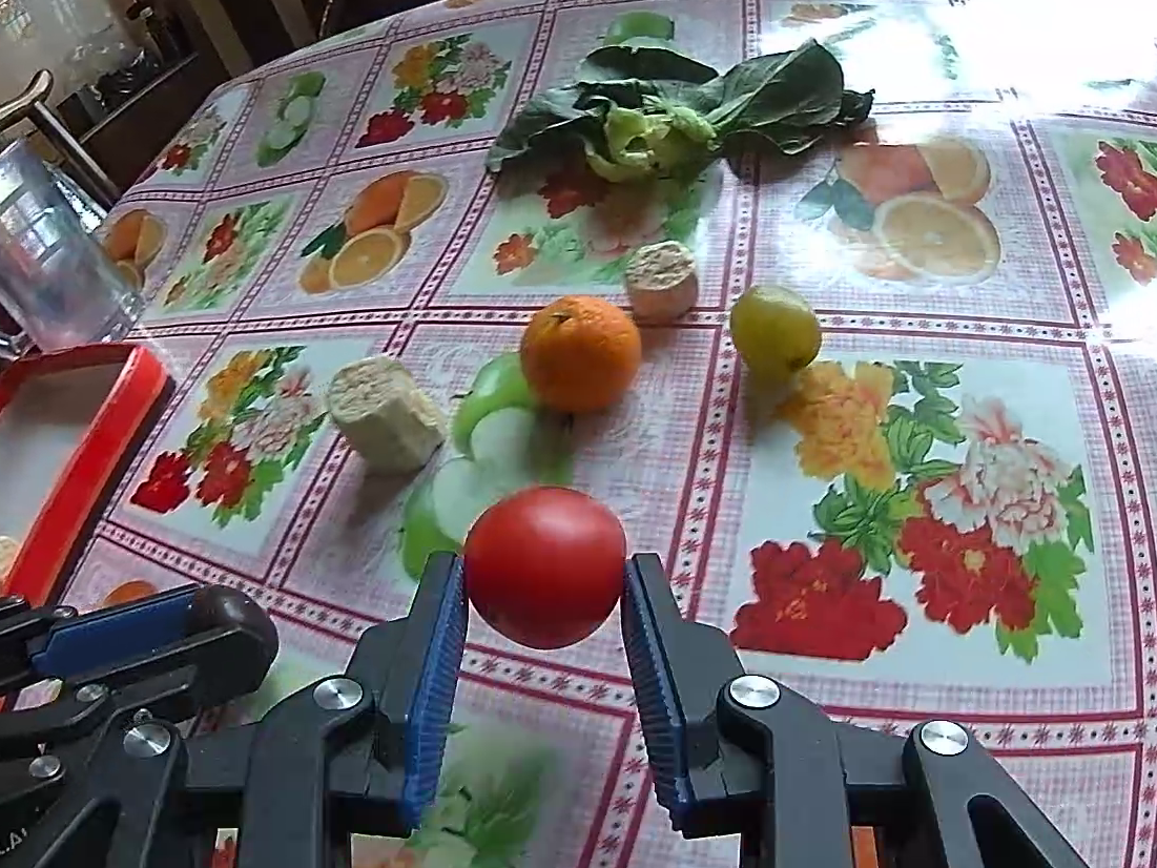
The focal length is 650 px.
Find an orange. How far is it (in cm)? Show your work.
Pixel: (577, 342)
Opposite edges: (520, 359), (640, 348)
Apparent span = sqrt((640 - 520)^2 + (359 - 348)^2) = 121 px
True span: about 3.6 cm
Distance = focal length * true span / apparent span = 650 * 3.6 / 121 = 19.3 cm
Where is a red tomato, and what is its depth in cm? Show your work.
Pixel: (542, 555)
Opposite edges: (534, 648), (551, 487)
Apparent span = sqrt((551 - 534)^2 + (648 - 487)^2) = 162 px
True span: about 3.0 cm
Distance = focal length * true span / apparent span = 650 * 3.0 / 162 = 12.0 cm
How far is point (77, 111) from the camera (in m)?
1.060
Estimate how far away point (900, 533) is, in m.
0.139
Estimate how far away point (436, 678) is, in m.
0.088
